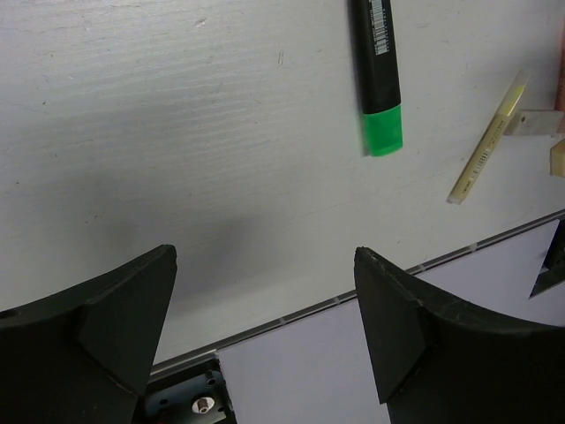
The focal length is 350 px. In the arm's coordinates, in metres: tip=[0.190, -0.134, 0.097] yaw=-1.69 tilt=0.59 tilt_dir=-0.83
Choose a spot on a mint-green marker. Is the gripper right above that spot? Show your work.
Mint-green marker: pixel (372, 15)
Where the gripper would land: (213, 186)
Error right in the picture ≈ 0.097 m
Error up in the picture ≈ 0.097 m
Picture right, in the arm's axes = (cos(yaw), sin(yaw)) = (cos(-1.69), sin(-1.69)) = (-0.119, -0.993)
Picture up, in the arm's axes = (-sin(yaw), cos(yaw)) = (0.993, -0.119)
Move = error right × picture right + error up × picture up = 0.097 × (-0.119, -0.993) + 0.097 × (0.993, -0.119) = (0.085, -0.108) m
Goal = tip + move = (0.190, -0.134) + (0.085, -0.108) = (0.275, -0.242) m
Length of the move = √(0.085² + (-0.108)²) = 0.137 m
Lined up (within 0.02 m)? 0.137 ≥ 0.02, so no
